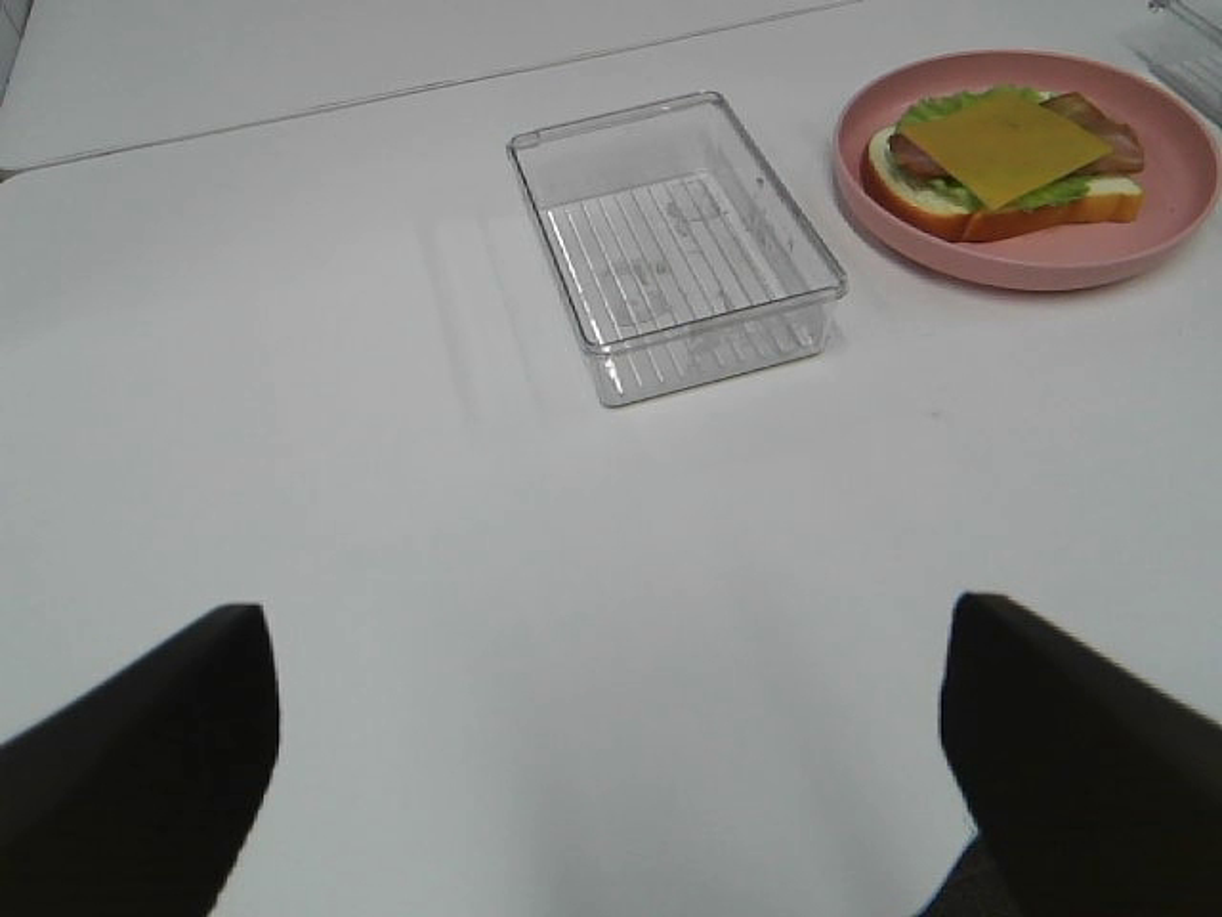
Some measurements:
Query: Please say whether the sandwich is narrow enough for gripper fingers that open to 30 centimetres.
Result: yes
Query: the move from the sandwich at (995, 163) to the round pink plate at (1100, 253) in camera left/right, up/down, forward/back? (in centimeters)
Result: right: 5.2; down: 5.3; back: 1.3
